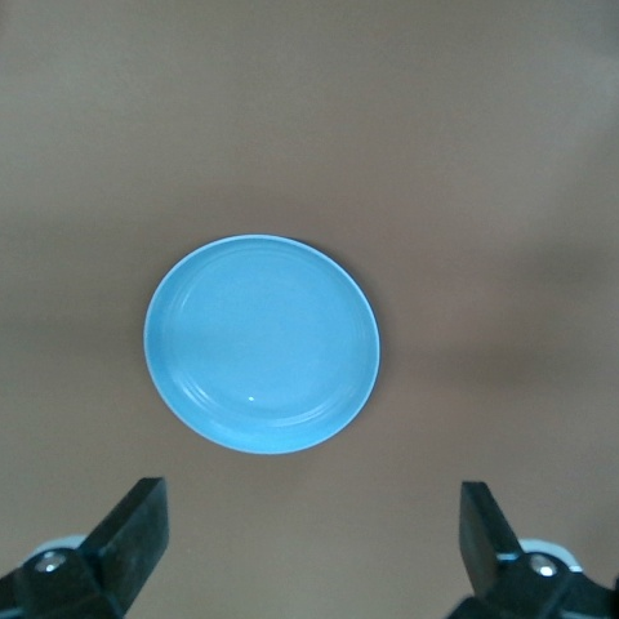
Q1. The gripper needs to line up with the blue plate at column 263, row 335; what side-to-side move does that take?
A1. left: 63 mm

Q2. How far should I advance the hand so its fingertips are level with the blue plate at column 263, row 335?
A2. 275 mm

